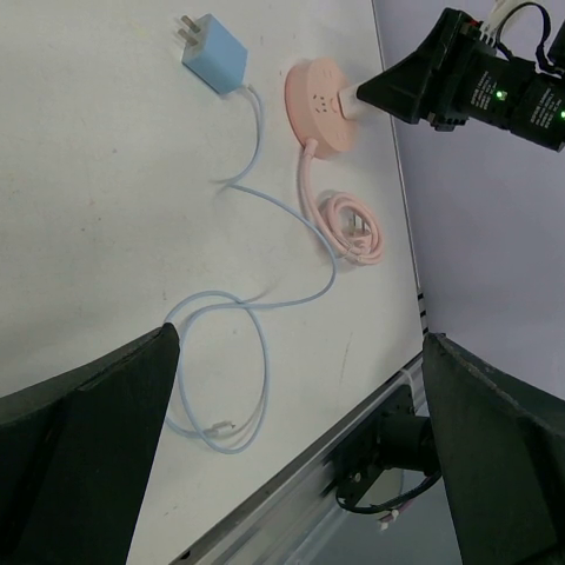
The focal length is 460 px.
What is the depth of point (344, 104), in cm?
50.2
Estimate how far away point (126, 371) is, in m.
0.110
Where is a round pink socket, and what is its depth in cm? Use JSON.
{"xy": [314, 82], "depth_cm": 46.8}
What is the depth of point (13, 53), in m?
0.257
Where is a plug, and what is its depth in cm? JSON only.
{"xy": [215, 55], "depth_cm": 35.5}
